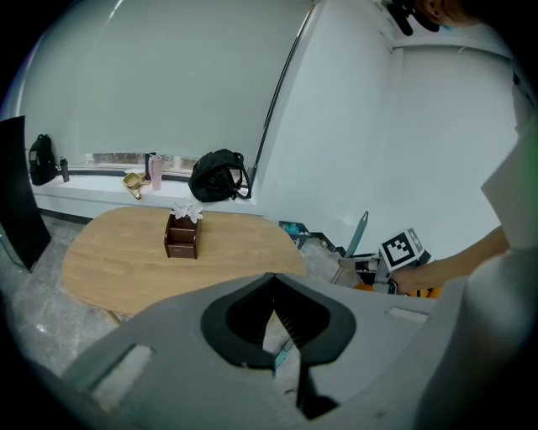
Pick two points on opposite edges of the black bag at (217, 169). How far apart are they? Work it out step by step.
True size ≈ 33.6 cm
Endpoints: (216, 151), (221, 200)
Size in pixels = √((221 − 216)² + (200 − 151)²) = 49 px
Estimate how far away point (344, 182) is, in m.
1.19
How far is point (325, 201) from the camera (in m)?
1.24
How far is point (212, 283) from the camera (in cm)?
33.4
